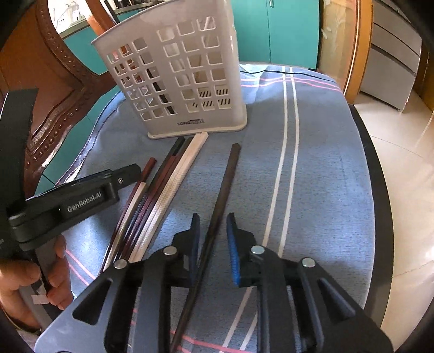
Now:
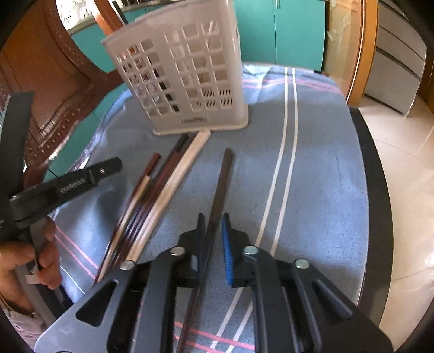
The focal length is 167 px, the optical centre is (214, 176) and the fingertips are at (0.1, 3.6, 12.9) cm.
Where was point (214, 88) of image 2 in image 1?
[211, 88]
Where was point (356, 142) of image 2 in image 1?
[358, 141]
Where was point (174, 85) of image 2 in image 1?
[168, 86]
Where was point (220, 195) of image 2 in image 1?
[222, 198]
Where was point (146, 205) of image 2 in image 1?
[144, 210]
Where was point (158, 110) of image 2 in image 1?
[153, 112]
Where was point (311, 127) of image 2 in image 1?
[312, 127]
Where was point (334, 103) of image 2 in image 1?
[335, 102]
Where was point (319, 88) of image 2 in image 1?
[318, 86]
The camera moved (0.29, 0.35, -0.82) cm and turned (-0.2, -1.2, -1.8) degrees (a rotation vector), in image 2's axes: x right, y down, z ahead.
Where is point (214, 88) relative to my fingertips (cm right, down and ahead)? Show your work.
Same point in image 1: (211, 88)
Lens distortion: too large to triangulate
Depth by eye ≈ 15.7 cm
Right of the camera ≈ 0.0 cm
Down from the camera ≈ -9.1 cm
Offset = (right, down, depth) - fingertips = (0.0, -9.1, 15.7) - (0.1, 3.6, 12.9) = (-0.1, -12.7, 2.8) cm
Would the fingertips close on that exact spot? no
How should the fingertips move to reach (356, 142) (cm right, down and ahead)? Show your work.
Same point in image 1: (358, 141)
Lens distortion: too large to triangulate
Depth by eye ≈ 13.8 cm
Right of the camera ≈ 16.3 cm
Down from the camera ≈ -3.9 cm
Offset = (right, down, depth) - fingertips = (16.3, -3.9, 13.8) - (0.1, 3.6, 12.9) = (16.2, -7.5, 0.9) cm
Would the fingertips close on that exact spot? no
